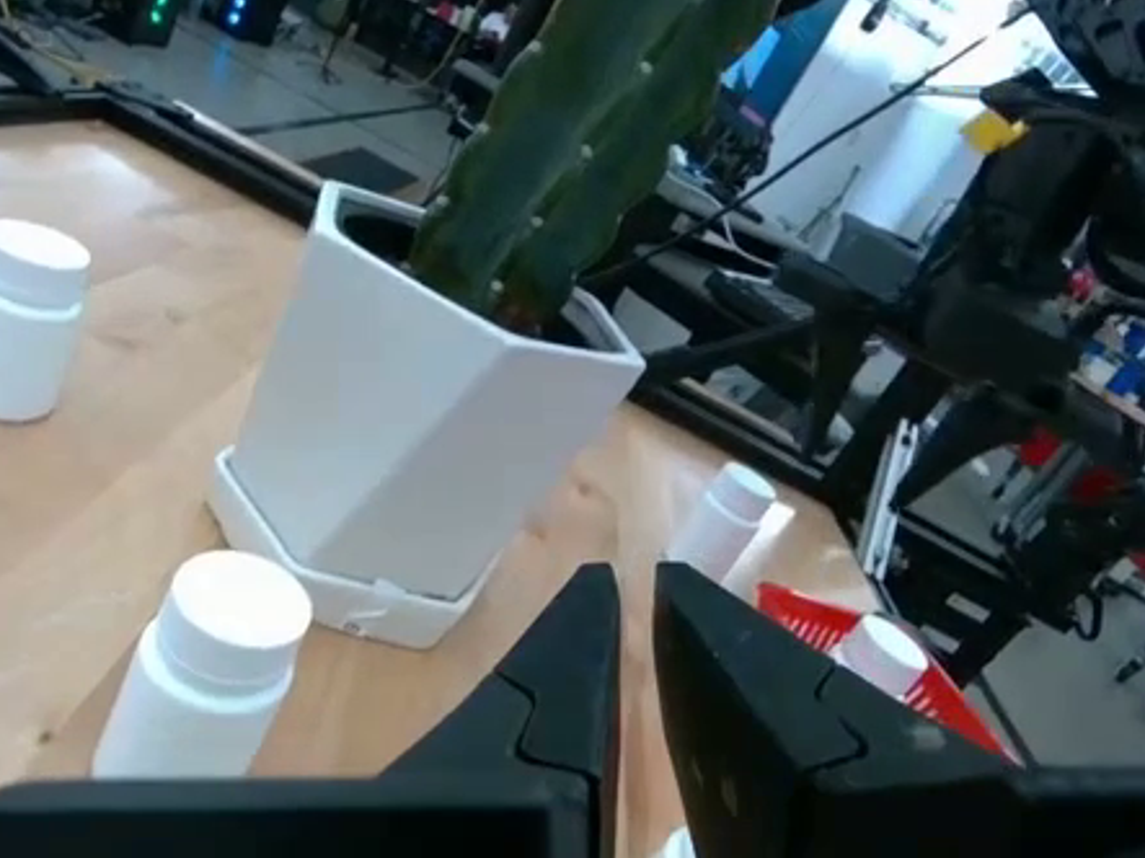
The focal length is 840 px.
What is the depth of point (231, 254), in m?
0.583
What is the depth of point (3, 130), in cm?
57.1
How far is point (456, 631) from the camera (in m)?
0.362
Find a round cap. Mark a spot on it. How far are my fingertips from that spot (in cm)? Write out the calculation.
Where the fingertips would meet: pixel (630, 589), depth: about 11.0 cm
Round cap: pixel (231, 624), depth: about 20.5 cm
Forward = object depth - fingertip depth = 20.5 - 11.0 = 9.5 cm
Right of the fingertips: about -8.9 cm
Down from the fingertips: about 2.5 cm
Distance = sqrt(forward^2 + right^2 + down^2) = sqrt(9.5^2 + (-8.9)^2 + 2.5^2) = 13.3 cm
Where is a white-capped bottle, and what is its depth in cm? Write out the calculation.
Position in the image: (210, 675)
Edge pixels: (138, 650), (277, 706)
Apparent size = sqrt((277 - 138)^2 + (706 - 650)^2) = 150 px
Actual size: about 3.7 cm
Depth = focal length * actual size / apparent size = 840 * 3.7 / 150 = 20.7 cm
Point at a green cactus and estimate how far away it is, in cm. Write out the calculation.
Position in the image: (541, 146)
Edge pixels: (501, 86), (585, 142)
Apparent size = sqrt((585 - 501)^2 + (142 - 86)^2) = 101 px
Actual size: about 3.4 cm
Depth = focal length * actual size / apparent size = 840 * 3.4 / 101 = 28.3 cm
